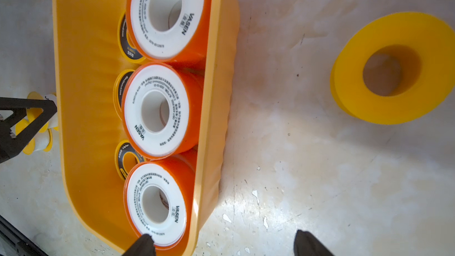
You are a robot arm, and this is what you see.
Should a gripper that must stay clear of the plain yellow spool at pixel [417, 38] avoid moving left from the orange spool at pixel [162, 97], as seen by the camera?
no
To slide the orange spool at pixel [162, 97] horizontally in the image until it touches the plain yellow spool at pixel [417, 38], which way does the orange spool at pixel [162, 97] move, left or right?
right
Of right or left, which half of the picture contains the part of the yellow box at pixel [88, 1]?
left
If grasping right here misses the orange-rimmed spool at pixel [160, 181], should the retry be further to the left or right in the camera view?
left
